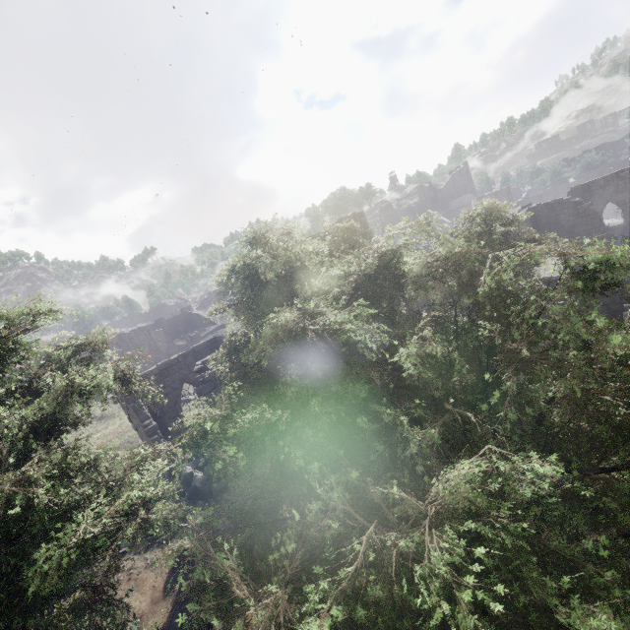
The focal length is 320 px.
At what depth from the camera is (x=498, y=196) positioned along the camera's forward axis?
62.3 meters

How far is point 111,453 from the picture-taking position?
782 centimetres

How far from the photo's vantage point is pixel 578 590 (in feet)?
8.41

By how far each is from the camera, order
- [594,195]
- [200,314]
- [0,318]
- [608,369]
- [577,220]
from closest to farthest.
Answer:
1. [608,369]
2. [0,318]
3. [577,220]
4. [594,195]
5. [200,314]

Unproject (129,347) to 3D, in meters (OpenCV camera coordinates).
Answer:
(-24.46, 4.35, 41.53)

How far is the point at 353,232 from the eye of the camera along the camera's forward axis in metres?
10.9

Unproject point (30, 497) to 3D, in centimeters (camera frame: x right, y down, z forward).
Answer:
(-405, 260, 448)

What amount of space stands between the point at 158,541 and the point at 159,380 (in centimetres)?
769

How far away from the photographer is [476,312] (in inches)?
180

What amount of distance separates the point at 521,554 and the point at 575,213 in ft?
124

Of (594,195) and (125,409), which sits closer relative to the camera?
(125,409)

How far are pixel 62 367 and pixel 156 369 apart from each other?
8.52m

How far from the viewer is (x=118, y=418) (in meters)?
25.2

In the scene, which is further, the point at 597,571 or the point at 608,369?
the point at 608,369

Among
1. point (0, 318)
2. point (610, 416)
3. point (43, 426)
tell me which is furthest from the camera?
point (43, 426)

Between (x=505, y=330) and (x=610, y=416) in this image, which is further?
(x=505, y=330)

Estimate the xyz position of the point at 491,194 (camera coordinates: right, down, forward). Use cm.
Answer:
(3508, -2394, 6253)

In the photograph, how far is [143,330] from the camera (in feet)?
171

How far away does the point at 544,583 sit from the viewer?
2.22 metres

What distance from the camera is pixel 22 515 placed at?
437 cm

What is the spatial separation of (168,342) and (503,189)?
66.8 m

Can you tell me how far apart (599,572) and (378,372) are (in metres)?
2.70

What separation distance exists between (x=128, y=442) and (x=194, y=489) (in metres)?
10.1
